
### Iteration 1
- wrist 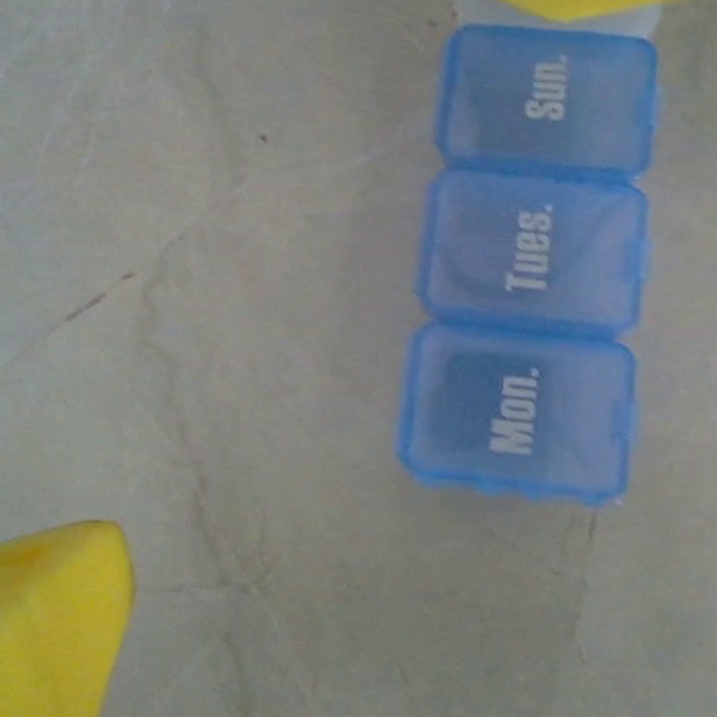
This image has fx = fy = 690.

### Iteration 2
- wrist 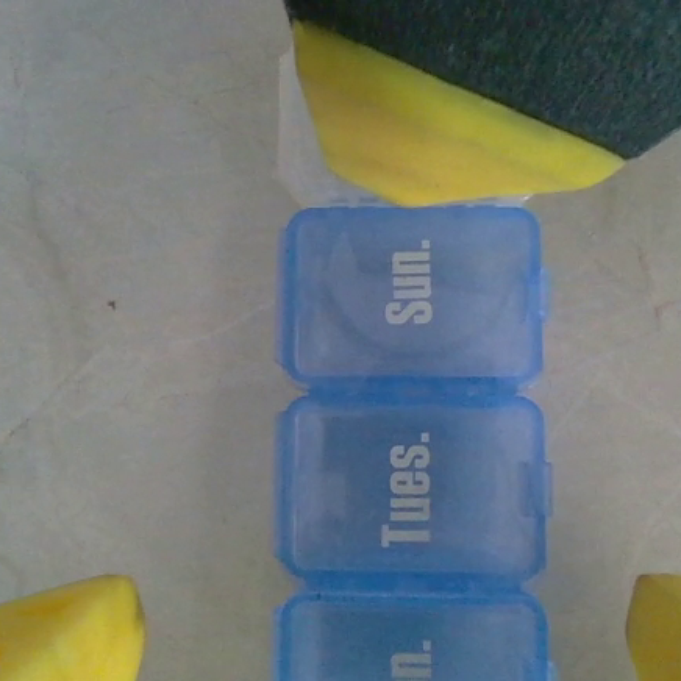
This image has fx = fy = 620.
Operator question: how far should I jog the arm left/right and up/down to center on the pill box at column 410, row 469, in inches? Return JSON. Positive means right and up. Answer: {"right_in": 0.1, "up_in": 0.8}
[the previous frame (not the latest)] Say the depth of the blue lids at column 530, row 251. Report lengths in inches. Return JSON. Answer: {"value_in": 4.9}
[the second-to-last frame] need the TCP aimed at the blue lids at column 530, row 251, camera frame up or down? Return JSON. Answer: {"value": "up"}
